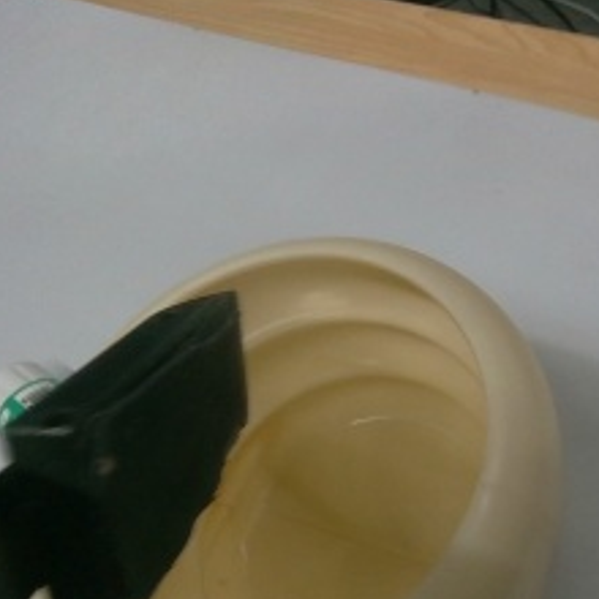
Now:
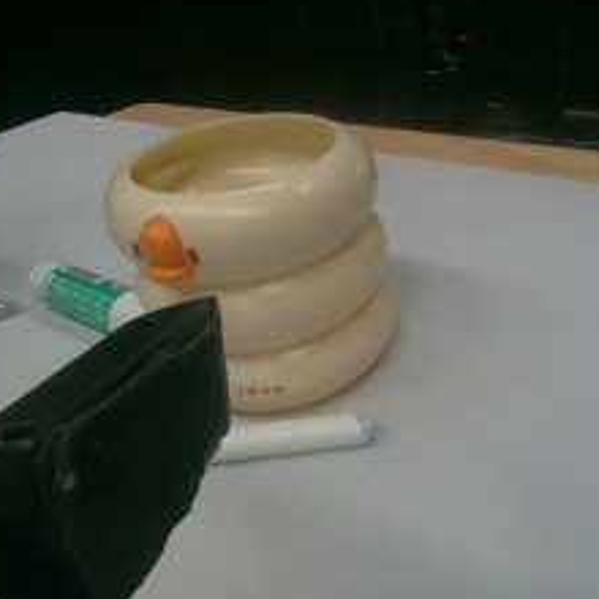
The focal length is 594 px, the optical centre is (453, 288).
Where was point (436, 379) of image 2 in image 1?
out of view
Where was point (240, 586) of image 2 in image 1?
out of view
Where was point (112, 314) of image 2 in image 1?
hidden
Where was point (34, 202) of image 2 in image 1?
out of view
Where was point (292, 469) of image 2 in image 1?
out of view
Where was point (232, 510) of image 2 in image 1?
out of view
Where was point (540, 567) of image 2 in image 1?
out of view
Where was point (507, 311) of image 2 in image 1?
out of view
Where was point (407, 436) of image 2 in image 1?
out of view
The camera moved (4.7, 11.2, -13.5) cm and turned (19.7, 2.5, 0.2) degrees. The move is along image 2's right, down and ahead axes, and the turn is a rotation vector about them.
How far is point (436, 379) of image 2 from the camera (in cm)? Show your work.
In image 1: out of view, so can't triangulate
Estimated depth: about 25.7 cm
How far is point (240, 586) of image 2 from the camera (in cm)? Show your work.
In image 1: out of view, so can't triangulate
Estimated depth: about 18.6 cm
